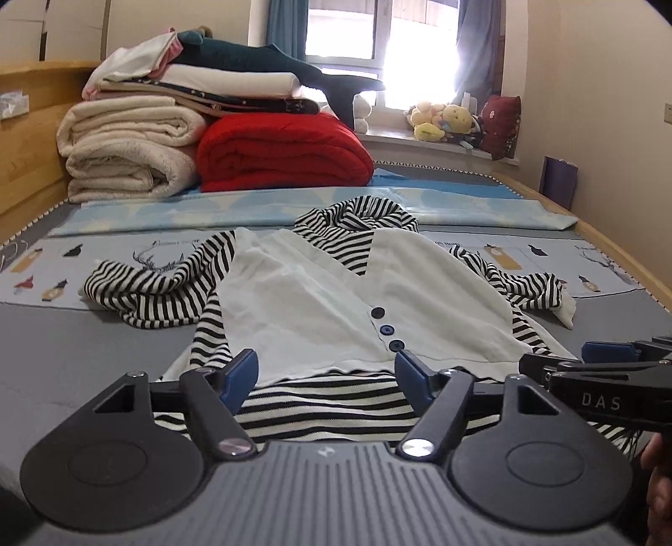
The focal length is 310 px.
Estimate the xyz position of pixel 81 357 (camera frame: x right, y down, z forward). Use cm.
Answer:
(-35.2, 10.4, 33.5)

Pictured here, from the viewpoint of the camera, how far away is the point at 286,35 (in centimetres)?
151.9

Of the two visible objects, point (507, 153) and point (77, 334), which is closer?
point (77, 334)

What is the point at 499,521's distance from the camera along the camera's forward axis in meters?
0.037

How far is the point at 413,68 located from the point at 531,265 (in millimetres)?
2042

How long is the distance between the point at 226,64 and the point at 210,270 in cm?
89.8

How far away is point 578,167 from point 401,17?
5.512 feet

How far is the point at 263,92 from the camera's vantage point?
0.919 meters

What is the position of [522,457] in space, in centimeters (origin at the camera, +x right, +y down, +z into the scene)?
(4.2, 3.7, 5.1)

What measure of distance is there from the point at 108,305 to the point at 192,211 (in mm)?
484

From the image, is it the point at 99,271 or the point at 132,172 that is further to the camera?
the point at 132,172

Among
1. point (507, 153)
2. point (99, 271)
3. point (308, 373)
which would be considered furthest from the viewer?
point (507, 153)

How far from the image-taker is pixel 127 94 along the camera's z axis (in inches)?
31.70

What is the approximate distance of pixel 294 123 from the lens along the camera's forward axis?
91.6cm

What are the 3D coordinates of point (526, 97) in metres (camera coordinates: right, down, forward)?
(1.130, -1.078, 1.317)

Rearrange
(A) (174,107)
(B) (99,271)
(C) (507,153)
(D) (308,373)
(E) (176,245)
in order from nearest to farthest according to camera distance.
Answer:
1. (D) (308,373)
2. (B) (99,271)
3. (E) (176,245)
4. (A) (174,107)
5. (C) (507,153)

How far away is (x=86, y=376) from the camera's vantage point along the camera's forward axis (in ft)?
1.013

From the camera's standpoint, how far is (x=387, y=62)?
1.903 m

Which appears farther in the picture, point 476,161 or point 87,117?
point 476,161

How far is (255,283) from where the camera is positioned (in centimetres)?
51.4

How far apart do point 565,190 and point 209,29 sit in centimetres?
190.0

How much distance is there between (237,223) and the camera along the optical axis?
77.0cm

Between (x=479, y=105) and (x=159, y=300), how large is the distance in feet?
7.274
